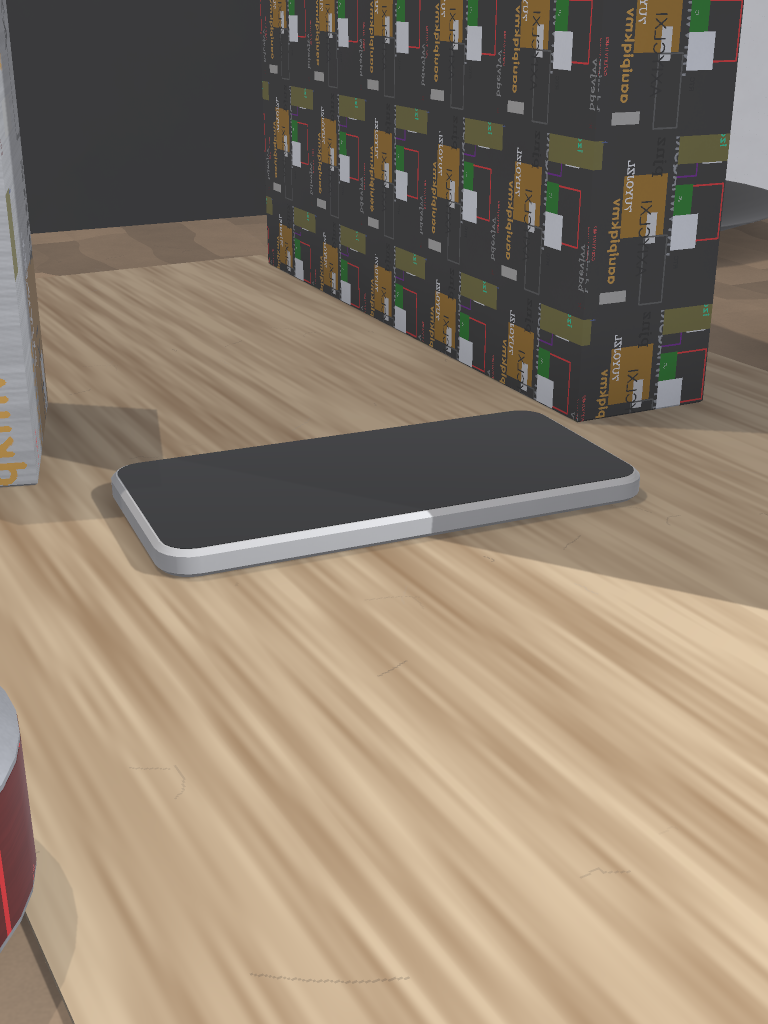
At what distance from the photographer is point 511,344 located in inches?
19.22

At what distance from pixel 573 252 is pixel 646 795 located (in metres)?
0.242

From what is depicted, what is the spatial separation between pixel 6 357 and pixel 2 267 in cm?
2.7

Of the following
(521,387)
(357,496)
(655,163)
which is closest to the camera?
(357,496)

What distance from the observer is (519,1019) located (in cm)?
19.4

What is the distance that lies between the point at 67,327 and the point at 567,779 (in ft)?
1.317

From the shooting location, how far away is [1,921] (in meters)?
0.201

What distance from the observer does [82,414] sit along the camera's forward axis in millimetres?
465

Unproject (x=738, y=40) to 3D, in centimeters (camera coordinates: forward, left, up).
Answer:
(42.9, -12.0, 16.0)

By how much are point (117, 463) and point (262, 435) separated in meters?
0.053

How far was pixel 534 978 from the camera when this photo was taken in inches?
7.94

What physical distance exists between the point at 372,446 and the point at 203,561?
9.2 centimetres

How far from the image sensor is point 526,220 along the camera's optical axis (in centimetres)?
46.4

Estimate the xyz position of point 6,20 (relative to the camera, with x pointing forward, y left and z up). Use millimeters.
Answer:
(420, 125, 163)

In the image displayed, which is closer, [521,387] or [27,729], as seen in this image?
[27,729]

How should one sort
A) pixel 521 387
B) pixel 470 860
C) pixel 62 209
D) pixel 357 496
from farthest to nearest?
pixel 62 209 > pixel 521 387 > pixel 357 496 > pixel 470 860

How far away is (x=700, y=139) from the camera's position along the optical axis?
437mm

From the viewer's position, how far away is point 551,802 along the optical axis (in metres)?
0.245

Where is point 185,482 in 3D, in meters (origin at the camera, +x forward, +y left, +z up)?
(0.379, 0.060, 0.009)

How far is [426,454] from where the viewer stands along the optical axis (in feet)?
1.319

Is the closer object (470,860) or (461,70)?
(470,860)

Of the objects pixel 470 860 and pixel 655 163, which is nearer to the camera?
pixel 470 860

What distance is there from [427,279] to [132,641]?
28.2 centimetres
